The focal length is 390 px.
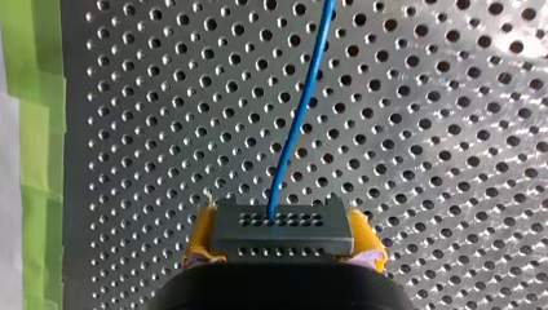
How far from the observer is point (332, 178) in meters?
0.300

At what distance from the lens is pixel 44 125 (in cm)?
32.4

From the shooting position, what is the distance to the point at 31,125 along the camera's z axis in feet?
1.070

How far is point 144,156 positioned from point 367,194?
18.2cm

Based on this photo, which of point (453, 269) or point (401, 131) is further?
point (453, 269)

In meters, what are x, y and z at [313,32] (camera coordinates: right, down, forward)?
(0.026, -0.090, 0.264)

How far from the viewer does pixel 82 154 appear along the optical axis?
0.328 metres

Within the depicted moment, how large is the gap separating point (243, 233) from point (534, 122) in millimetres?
241

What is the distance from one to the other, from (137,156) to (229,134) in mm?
81

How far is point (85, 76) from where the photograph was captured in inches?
11.90

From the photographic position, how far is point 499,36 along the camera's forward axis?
248 mm

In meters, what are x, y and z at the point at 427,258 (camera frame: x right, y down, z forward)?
(0.121, 0.074, 0.312)

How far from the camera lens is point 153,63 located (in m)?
0.290

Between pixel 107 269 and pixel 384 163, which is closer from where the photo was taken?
pixel 384 163

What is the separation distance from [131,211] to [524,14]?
0.326 meters

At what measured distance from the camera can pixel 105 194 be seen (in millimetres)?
339

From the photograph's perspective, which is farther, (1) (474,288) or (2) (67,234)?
(2) (67,234)
